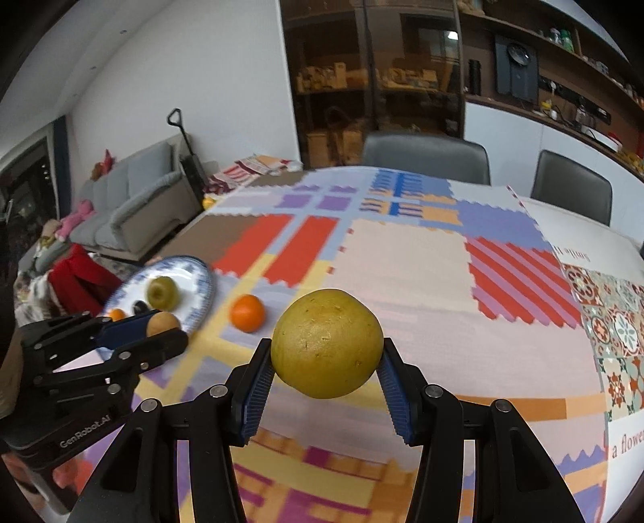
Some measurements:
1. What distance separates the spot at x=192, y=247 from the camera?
About 416 mm
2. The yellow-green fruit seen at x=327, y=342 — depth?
About 88 mm
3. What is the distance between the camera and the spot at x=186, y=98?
About 1385 mm
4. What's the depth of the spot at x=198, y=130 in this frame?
About 1577 mm
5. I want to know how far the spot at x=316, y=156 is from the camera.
About 1290 mm
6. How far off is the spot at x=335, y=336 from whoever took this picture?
About 89 mm
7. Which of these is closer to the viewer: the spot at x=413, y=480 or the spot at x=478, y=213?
The spot at x=413, y=480
